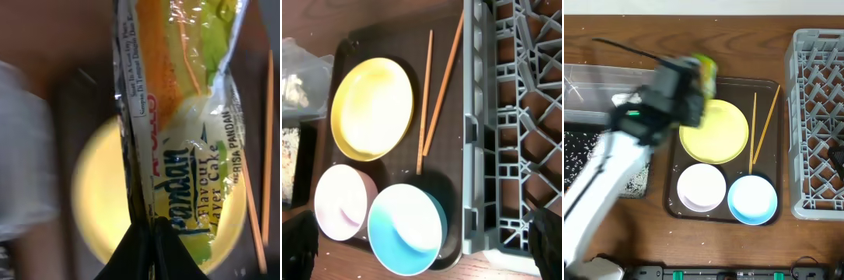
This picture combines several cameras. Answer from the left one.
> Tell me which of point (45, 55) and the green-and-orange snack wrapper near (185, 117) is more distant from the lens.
Point (45, 55) is further away.
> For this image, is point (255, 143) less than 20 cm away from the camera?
no
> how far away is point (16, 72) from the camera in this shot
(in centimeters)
I'd say 29.6 cm.
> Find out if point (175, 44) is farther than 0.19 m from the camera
no
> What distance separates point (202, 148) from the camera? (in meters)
About 0.090 m.
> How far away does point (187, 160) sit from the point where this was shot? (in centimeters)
About 9.0 cm.
